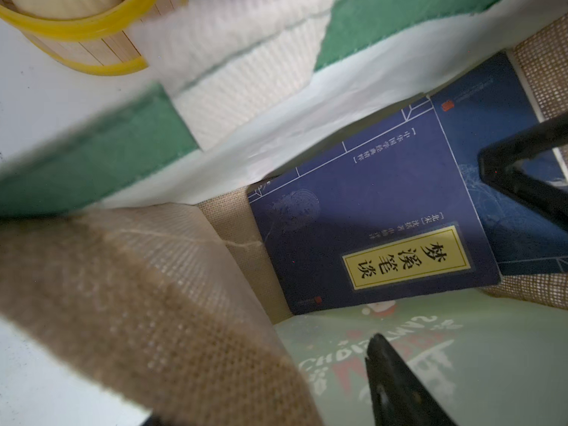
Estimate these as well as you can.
### What planar move lines the claw up with the yellow steamer basket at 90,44, no forward motion? (in inches) Format: JSON Positive means right and up.
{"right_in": -6.9, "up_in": 4.1}

### From the tips of the fingers, how far is it to the navy book at 371,231? (in inches) Format: JSON
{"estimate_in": 5.1}

### How far the fingers are from the yellow label? (in inches) Format: JSON
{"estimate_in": 5.5}

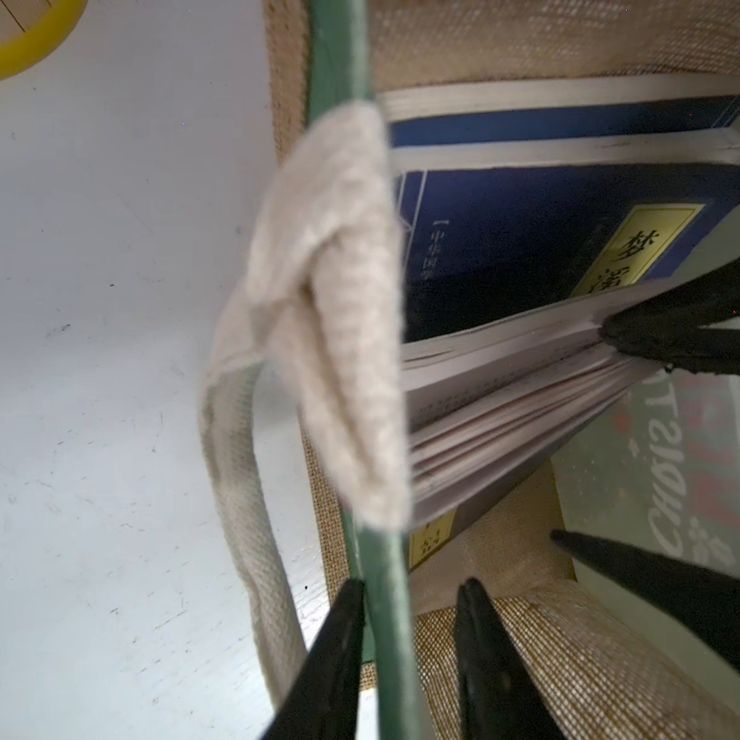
### What planar move lines the claw up with the yellow label at 654,222, no forward motion? (in inches) Format: JSON Use signs: + is right and up.
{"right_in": 3.4, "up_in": 2.5}

